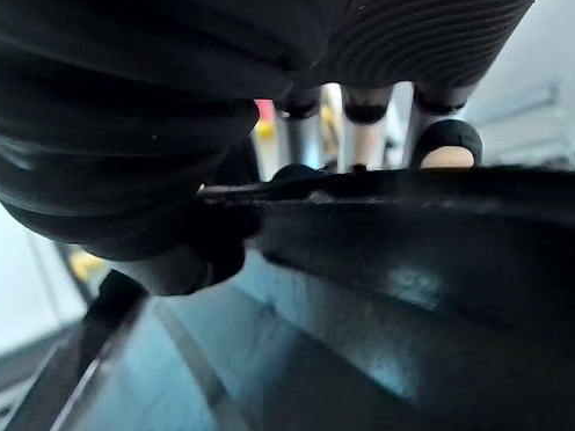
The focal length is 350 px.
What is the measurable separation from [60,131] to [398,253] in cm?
5.6

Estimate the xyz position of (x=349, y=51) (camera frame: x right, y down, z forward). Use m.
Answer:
(0.016, -0.042, 0.091)

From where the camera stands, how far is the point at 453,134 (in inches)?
4.48

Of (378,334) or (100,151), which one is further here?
(378,334)

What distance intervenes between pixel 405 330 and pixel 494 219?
32 millimetres

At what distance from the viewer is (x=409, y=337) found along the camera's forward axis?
0.066m

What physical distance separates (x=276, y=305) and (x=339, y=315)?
25mm

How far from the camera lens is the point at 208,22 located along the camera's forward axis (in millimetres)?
48

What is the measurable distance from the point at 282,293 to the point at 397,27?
0.239ft

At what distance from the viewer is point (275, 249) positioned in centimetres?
8.9

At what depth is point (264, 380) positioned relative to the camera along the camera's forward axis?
96 mm

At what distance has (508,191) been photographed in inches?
1.69

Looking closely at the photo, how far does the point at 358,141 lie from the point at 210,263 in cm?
8.6

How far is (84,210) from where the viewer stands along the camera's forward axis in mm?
64

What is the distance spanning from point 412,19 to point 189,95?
0.174 feet

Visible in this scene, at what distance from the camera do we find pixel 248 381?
0.334 feet

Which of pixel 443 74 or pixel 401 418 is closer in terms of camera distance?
pixel 401 418

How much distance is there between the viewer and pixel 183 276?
96 mm

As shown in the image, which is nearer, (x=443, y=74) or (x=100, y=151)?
(x=100, y=151)

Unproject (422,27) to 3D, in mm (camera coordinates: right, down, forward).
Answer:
(31, -43, 79)

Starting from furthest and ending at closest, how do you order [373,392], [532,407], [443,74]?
1. [443,74]
2. [373,392]
3. [532,407]

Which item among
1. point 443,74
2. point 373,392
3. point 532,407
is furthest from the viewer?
point 443,74

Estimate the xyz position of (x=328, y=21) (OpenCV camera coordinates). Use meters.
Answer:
(0.007, -0.034, 0.061)
